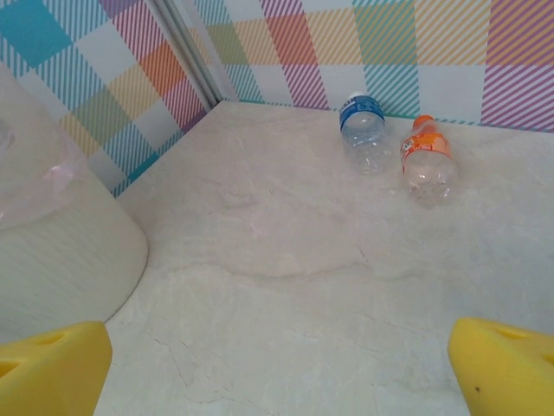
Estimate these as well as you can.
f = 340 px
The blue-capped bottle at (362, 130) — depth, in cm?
48.7 centimetres or so.

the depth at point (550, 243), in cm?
It's 33.4 centimetres away.

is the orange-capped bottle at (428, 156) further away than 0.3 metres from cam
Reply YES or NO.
YES

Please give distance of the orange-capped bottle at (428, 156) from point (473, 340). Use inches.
Straight line: 13.7 inches.

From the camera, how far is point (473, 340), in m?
Maybe 0.082 metres.

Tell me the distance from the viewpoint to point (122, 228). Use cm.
Around 48.4 centimetres.

